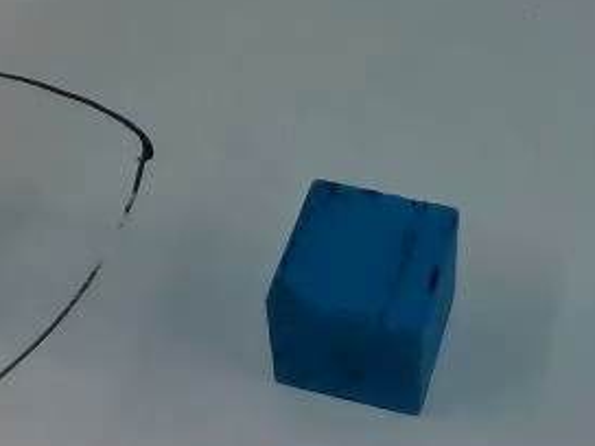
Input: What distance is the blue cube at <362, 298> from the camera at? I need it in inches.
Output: I'd estimate 15.4 inches.
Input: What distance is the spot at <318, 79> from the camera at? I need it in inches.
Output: I'd estimate 20.4 inches.
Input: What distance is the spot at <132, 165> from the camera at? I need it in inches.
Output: I'd estimate 19.6 inches.
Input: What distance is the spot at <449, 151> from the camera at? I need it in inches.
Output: I'd estimate 19.3 inches.
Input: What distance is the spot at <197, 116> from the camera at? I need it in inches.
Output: I'd estimate 20.1 inches.
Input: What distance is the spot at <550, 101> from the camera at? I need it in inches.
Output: I'd estimate 19.8 inches.
